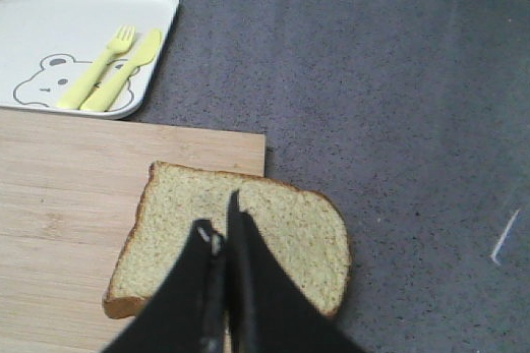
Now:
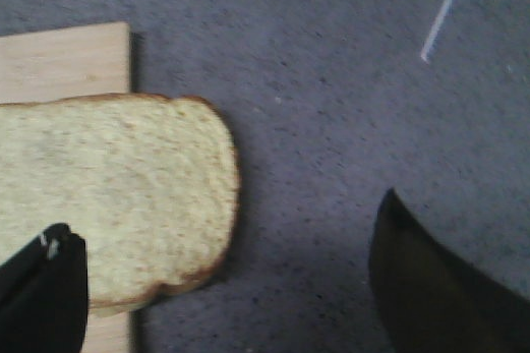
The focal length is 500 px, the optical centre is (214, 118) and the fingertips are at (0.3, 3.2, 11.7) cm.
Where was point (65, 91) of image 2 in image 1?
[219, 168]
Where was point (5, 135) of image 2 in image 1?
[177, 185]
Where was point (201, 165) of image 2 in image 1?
[321, 242]
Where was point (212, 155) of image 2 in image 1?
[330, 237]
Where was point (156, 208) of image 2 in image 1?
[285, 261]
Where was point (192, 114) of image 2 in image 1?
[316, 204]
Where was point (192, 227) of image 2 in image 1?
[312, 283]
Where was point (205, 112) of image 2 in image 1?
[326, 205]
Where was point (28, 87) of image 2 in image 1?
[190, 162]
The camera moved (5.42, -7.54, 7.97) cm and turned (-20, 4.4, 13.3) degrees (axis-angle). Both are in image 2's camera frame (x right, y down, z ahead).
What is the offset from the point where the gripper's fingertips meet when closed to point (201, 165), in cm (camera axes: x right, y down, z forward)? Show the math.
Match in image 1: (321, 242)
Lens distortion: small
Without the rotation = (321, 242) rotated by (20, -4.4, -13.3) degrees = (285, 43)
Parallax in y = 43 - 165 = -122 px
Pixels from centre = 43 - 118 = -75 px
Depth = (focal length * move down - pixels from centre * move ahead) / parallax = (500 * (-7.54) - (-75) * 7.97) / (-122) = (-3770 - (-597.75)) / (-122) = -3172.25 / (-122) = 26.0 cm
Right of the camera = (x - centre x) * depth / focal length = (201 - 214) * 26.0 / 500 = -0.7 cm
Down from the camera = (y - centre y) * depth / focal length = (165 - 118) * 26.0 / 500 = 2.4 cm
Offset = (right, down, depth) - fingertips = (-0.7, 2.4, 26.0) - (0.3, 3.2, 11.7) = (-1.0, -0.8, 14.3) cm
Between the fingers? no
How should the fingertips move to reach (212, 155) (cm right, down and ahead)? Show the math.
Match in image 1: (330, 237)
Lens distortion: small
Without the rotation = (330, 237) rotated by (20, -4.4, -13.3) degrees = (292, 36)
Parallax in y = 36 - 155 = -119 px
Pixels from centre = 36 - 118 = -82 px
Depth = (focal length * move down - pixels from centre * move ahead) / parallax = (500 * (-7.54) - (-82) * 7.97) / (-119) = (-3770 - (-653.54)) / (-119) = -3116.46 / (-119) = 26.2 cm
Right of the camera = (x - centre x) * depth / focal length = (212 - 214) * 26.2 / 500 = -0.1 cm
Down from the camera = (y - centre y) * depth / focal length = (155 - 118) * 26.2 / 500 = 1.9 cm
Offset = (right, down, depth) - fingertips = (-0.1, 1.9, 26.2) - (0.3, 3.2, 11.7) = (-0.4, -1.3, 14.5) cm
Between the fingers? no
